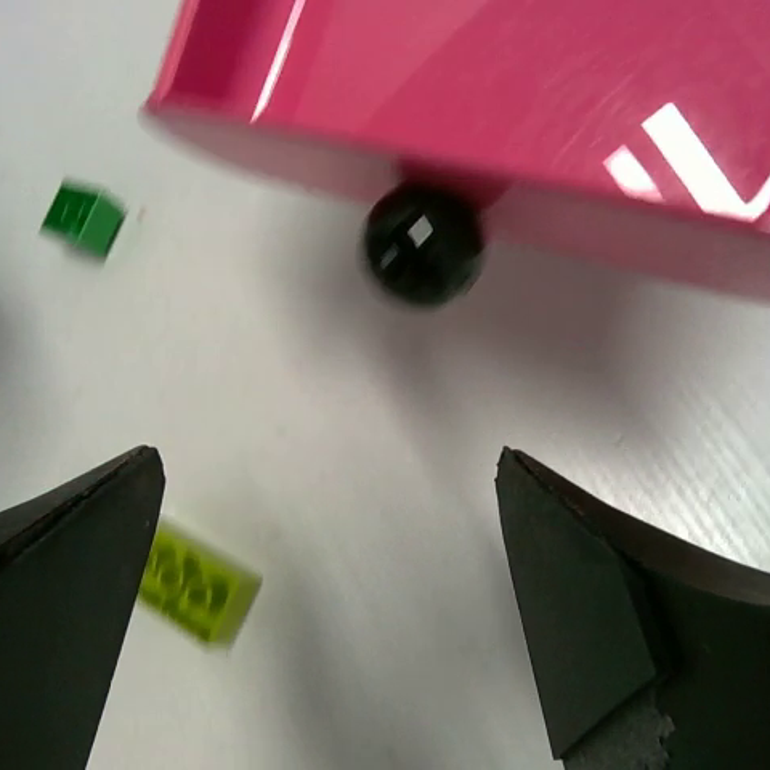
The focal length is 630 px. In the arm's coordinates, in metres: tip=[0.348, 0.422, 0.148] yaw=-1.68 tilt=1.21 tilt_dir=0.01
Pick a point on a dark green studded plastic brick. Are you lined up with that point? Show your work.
Dark green studded plastic brick: pixel (85, 217)
Spot straight below the gripper: (429, 519)
Error right in the image ≈ -0.182 m
Error up in the image ≈ 0.166 m
Image right, in the arm's axes = (cos(yaw), sin(yaw)) = (cos(-1.68), sin(-1.68)) = (-0.109, -0.994)
Image up, in the arm's axes = (-sin(yaw), cos(yaw)) = (0.994, -0.109)
Move = error right * image right + error up * image up = -0.182 * (-0.109, -0.994) + 0.166 * (0.994, -0.109) = (0.185, 0.163) m
New position = tip + move = (0.348, 0.422) + (0.185, 0.163) = (0.533, 0.585) m
Distance to move = sqrt(0.185^2 + 0.163^2) = 0.247 m
Lined up (within 0.02 m)? 0.247 >= 0.02, so no
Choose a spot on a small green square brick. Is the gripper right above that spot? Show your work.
Small green square brick: pixel (191, 584)
Spot straight below the gripper: (429, 519)
Error right in the image ≈ -0.102 m
Error up in the image ≈ -0.027 m
Image right, in the arm's axes = (cos(yaw), sin(yaw)) = (cos(-1.68), sin(-1.68)) = (-0.109, -0.994)
Image up, in the arm's axes = (-sin(yaw), cos(yaw)) = (0.994, -0.109)
Move = error right * image right + error up * image up = -0.102 * (-0.109, -0.994) + (-0.027) * (0.994, -0.109) = (-0.016, 0.104) m
New position = tip + move = (0.348, 0.422) + (-0.016, 0.104) = (0.332, 0.526) m
Distance to move = sqrt((-0.016)^2 + 0.104^2) = 0.105 m
Lined up (within 0.02 m)? 0.105 >= 0.02, so no
